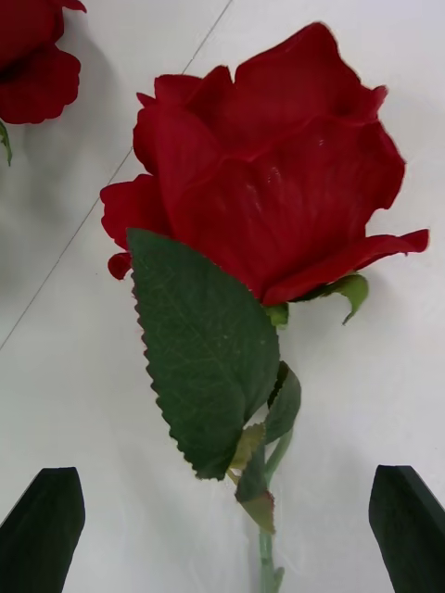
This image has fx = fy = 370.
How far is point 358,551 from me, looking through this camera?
approximately 15.0 cm

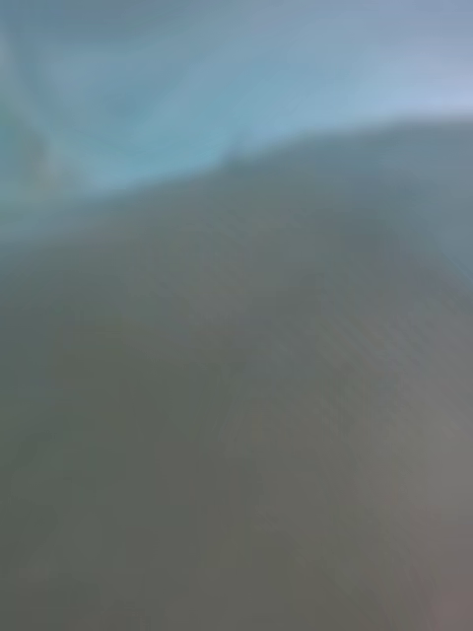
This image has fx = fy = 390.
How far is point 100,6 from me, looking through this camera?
approximately 10.9 cm

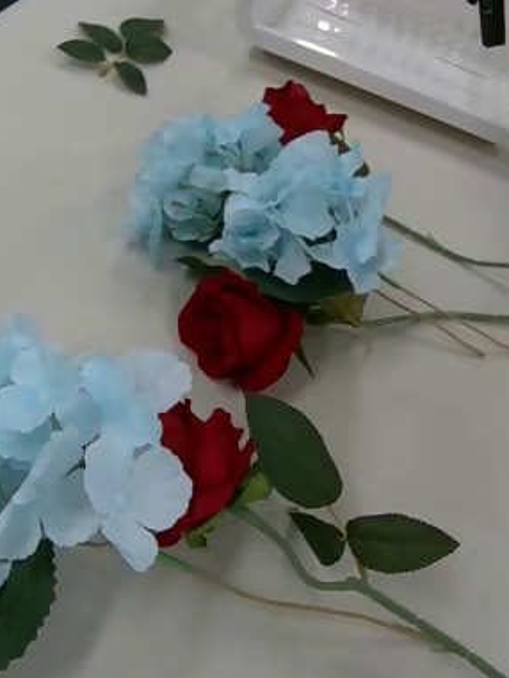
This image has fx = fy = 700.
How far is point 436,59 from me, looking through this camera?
approximately 89.3 cm

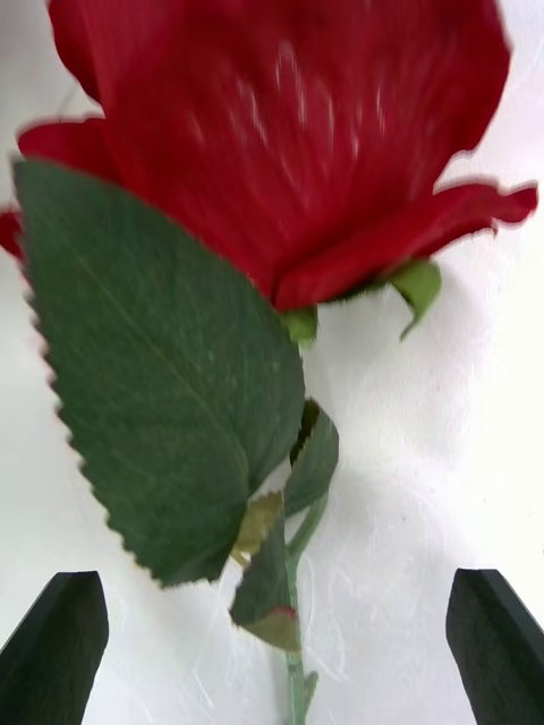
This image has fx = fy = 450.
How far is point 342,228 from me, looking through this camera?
approximately 6.0 cm

